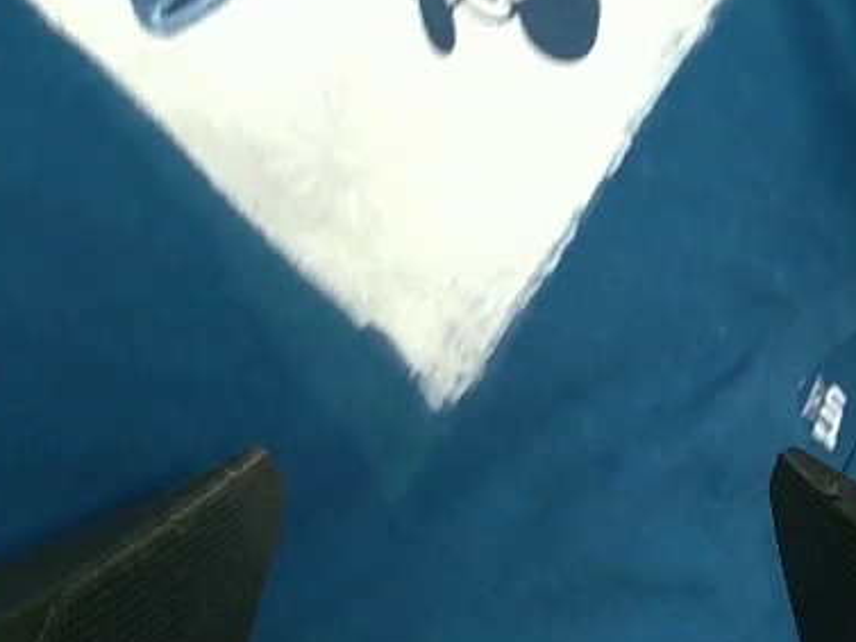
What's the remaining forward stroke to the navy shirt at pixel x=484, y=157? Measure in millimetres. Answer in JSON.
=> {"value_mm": 85}
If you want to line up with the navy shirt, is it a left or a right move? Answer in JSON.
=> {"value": "left"}
